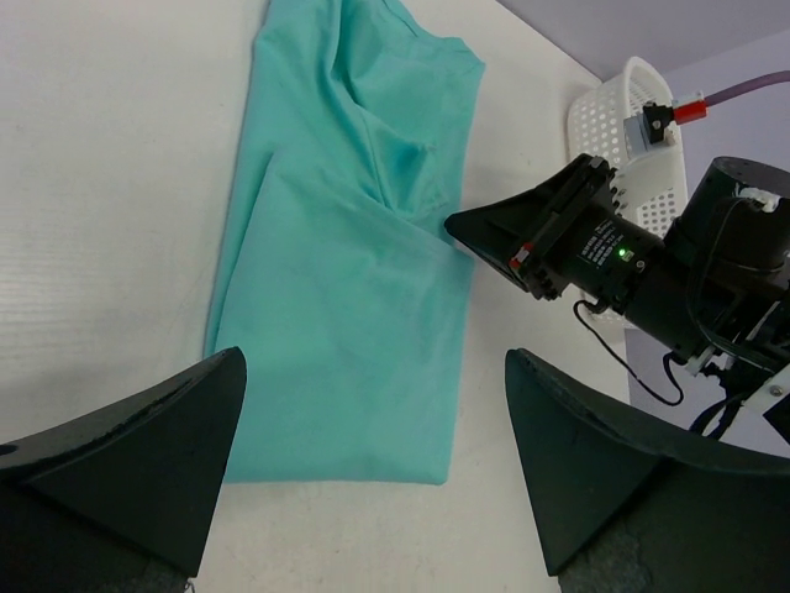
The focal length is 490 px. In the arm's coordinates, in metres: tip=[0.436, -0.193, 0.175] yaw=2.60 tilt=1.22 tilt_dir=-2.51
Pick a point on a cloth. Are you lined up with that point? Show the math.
Cloth: pixel (341, 290)
Where the gripper would land if it went straight down: (172, 366)
Offset right in the image ≈ 0.093 m
Offset up in the image ≈ 0.050 m
Image right, in the arm's axes = (cos(yaw), sin(yaw)) = (cos(2.60), sin(2.60)) = (-0.857, 0.516)
Image up, in the arm's axes = (-sin(yaw), cos(yaw)) = (-0.516, -0.857)
Move = offset right × image right + offset up × image up = 0.093 × (-0.857, 0.516) + 0.050 × (-0.516, -0.857) = (-0.106, 0.005) m
Goal = tip + move = (0.436, -0.193) + (-0.106, 0.005) = (0.330, -0.188) m
Length of the move = √((-0.106)² + 0.005²) = 0.106 m
Lined up (within 0.02 m)? 0.106 ≥ 0.02, so no
